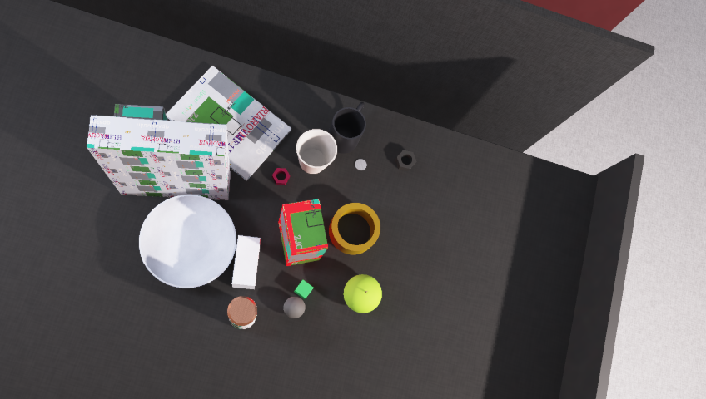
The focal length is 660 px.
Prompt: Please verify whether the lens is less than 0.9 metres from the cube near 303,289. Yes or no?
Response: No.

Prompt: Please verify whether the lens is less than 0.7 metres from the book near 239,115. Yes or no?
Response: No.

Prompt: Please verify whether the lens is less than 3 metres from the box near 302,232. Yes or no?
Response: Yes.

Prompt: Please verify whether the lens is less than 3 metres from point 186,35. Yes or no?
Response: Yes.

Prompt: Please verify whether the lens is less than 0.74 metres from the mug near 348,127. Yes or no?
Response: No.

